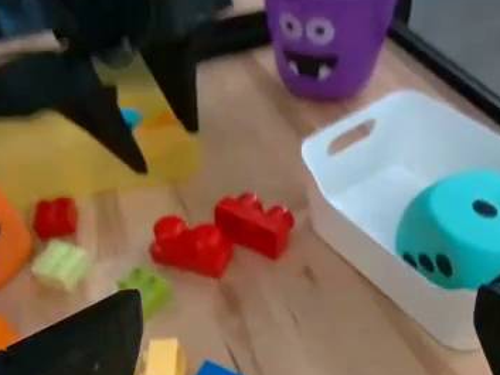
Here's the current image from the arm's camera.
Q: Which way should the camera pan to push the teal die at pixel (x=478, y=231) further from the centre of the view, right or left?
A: left
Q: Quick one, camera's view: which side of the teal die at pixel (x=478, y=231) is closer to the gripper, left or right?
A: left
